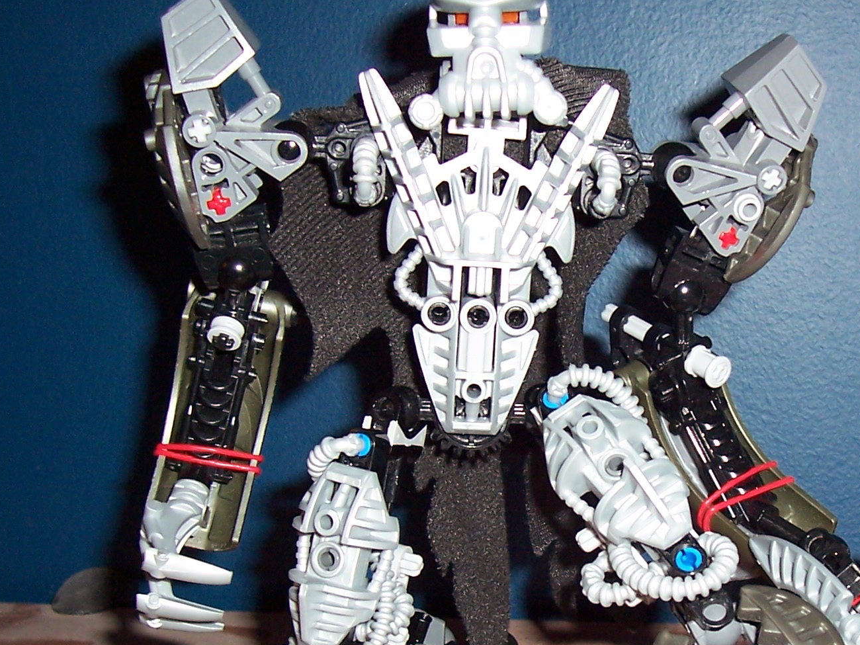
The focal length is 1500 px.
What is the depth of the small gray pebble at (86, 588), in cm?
53.9
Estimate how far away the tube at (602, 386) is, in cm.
32.0
